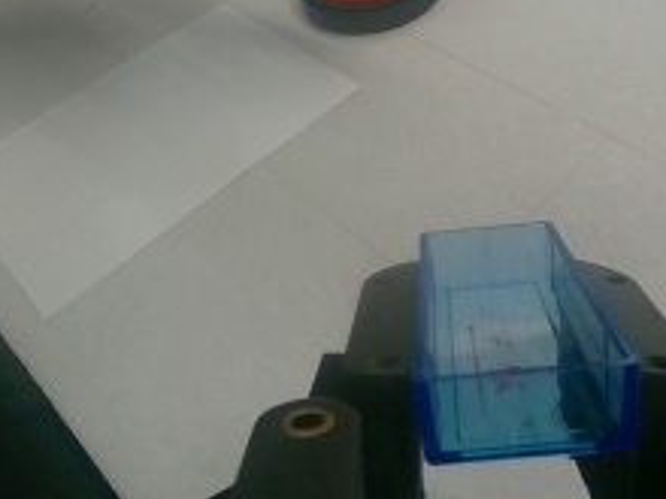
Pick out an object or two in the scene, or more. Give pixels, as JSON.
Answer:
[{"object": "blue cap", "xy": [522, 358]}]

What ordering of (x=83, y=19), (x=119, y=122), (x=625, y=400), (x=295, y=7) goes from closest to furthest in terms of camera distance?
1. (x=625, y=400)
2. (x=119, y=122)
3. (x=295, y=7)
4. (x=83, y=19)

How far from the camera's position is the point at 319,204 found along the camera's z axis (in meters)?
0.246

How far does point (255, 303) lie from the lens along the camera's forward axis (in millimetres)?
226

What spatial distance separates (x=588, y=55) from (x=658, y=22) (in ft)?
0.117

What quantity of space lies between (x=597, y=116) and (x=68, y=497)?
219mm

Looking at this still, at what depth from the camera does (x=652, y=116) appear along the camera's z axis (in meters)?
0.232

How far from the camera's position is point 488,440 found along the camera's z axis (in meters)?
0.074

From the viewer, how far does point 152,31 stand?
34.0 centimetres

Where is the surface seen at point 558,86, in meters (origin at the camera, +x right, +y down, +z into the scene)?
(0.090, -0.065, 0.253)

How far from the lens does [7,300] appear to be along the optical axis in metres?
0.255

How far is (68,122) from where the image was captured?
311 millimetres

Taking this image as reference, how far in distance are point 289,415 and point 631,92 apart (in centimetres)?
22.1

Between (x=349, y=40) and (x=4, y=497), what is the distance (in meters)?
0.218

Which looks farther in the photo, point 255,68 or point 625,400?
point 255,68

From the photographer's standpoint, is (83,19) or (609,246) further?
(83,19)

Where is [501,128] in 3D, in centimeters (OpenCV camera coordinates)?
(6.5, -4.6, 24.7)

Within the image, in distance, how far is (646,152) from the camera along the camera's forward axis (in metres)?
0.223
